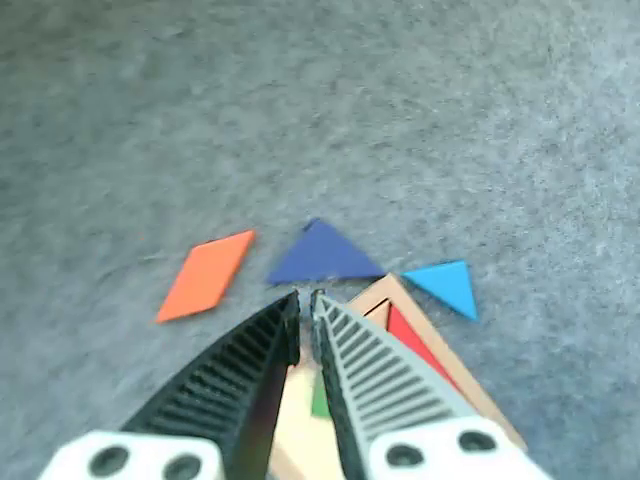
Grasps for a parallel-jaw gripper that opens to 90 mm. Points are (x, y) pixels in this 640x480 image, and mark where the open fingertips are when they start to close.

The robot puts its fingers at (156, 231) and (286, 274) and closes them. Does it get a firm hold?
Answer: No

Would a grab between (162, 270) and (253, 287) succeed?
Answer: Yes

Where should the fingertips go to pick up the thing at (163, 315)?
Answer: [[171, 254], [245, 296]]

